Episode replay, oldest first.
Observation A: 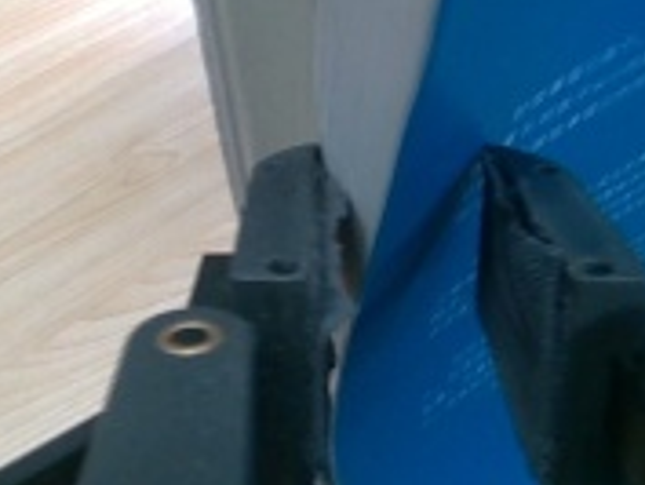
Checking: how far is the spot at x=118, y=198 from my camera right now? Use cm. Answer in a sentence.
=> The distance from the camera to the spot at x=118, y=198 is 39.1 centimeters.
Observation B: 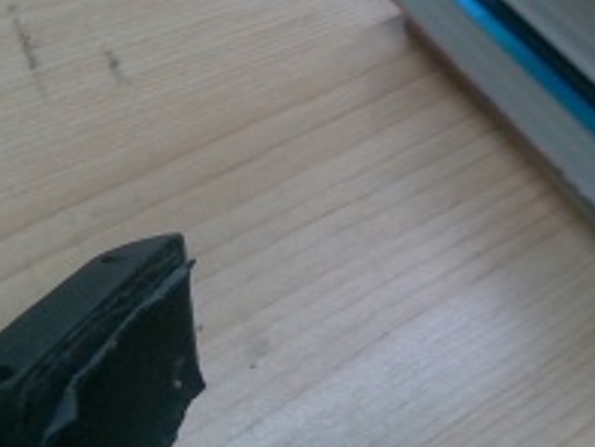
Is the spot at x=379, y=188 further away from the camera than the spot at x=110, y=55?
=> No
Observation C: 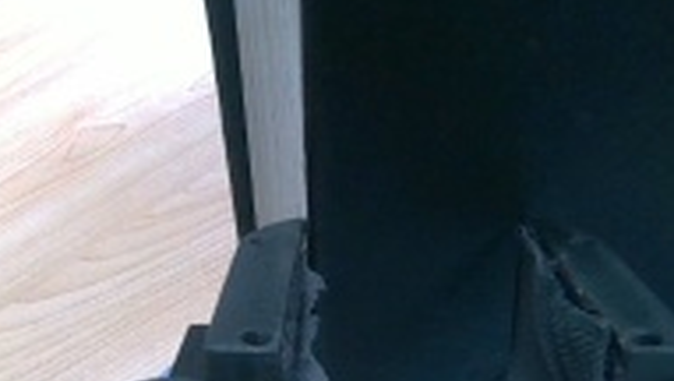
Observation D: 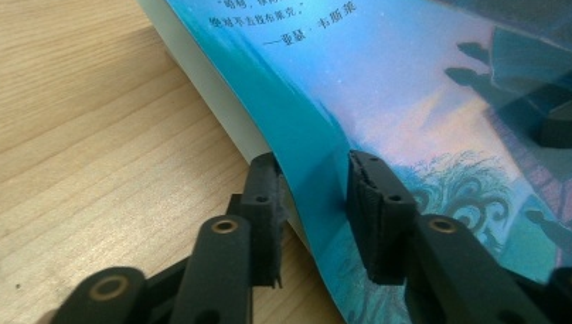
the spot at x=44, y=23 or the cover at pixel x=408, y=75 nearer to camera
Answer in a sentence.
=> From the camera's viewpoint, the closer of the spot at x=44, y=23 and the cover at pixel x=408, y=75 is the spot at x=44, y=23.
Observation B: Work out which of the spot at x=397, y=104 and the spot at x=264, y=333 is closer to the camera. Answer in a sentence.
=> Checking the spot at x=397, y=104 against the spot at x=264, y=333, the one with less depth is the spot at x=264, y=333.
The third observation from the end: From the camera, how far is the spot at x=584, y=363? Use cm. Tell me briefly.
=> The spot at x=584, y=363 sits 15.2 centimeters from the camera.
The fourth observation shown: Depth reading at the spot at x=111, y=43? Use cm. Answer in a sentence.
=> From where the picture was taken, the spot at x=111, y=43 is about 14.9 centimeters away.
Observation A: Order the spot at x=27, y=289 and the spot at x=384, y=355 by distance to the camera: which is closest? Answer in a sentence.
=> Of the spot at x=384, y=355 and the spot at x=27, y=289, the one nearer the lens is the spot at x=384, y=355.
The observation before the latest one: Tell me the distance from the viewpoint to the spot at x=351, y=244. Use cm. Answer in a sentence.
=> Relative to the camera, the spot at x=351, y=244 sits at a depth of 9.9 centimeters.
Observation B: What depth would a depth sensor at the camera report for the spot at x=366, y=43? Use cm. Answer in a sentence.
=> The spot at x=366, y=43 appears at a camera distance of 20.7 centimeters.
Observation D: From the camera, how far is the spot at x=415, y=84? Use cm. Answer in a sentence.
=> The camera is separated from the spot at x=415, y=84 by 17.6 centimeters.
